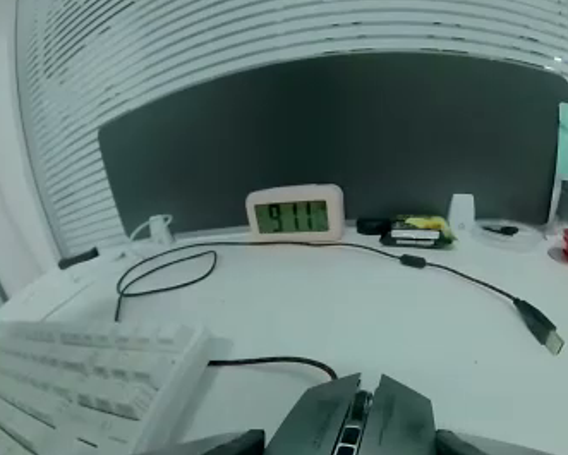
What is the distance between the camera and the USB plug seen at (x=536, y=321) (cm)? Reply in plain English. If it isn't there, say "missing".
I'd estimate 12.5 cm.
